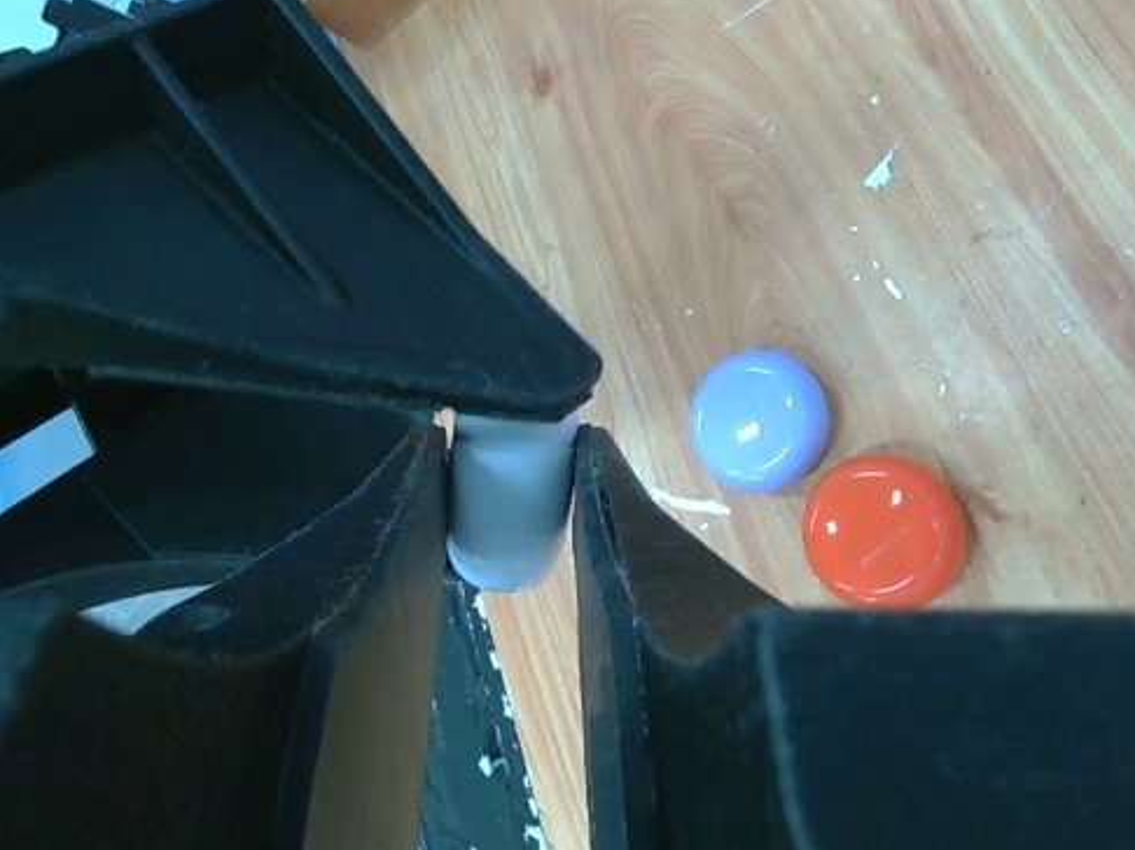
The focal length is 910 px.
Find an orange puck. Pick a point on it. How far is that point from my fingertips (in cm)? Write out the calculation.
Where the fingertips would meet: at (511, 450), depth: about 14.9 cm
Orange puck: at (881, 524), depth: about 27.7 cm
Ahead = object depth - fingertip depth = 27.7 - 14.9 = 12.8 cm
Right of the fingertips: about 10.7 cm
Down from the fingertips: about 4.0 cm
Total distance = sqrt(ahead^2 + right^2 + down^2) = sqrt(12.8^2 + 10.7^2 + 4.0^2) = 17.2 cm
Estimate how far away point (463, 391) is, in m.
0.124
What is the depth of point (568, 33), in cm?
42.4
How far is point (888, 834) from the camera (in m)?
0.029
